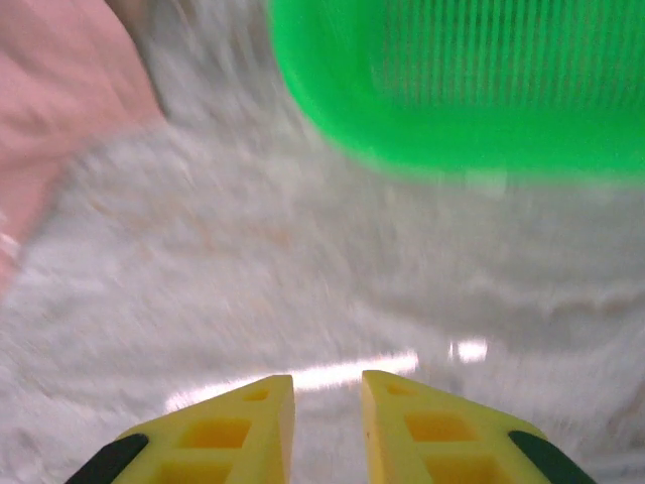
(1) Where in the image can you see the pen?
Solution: I don't see any pen in this image.
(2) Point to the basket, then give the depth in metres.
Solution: column 474, row 91, 0.237 m
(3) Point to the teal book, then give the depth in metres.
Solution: I don't see a teal book.
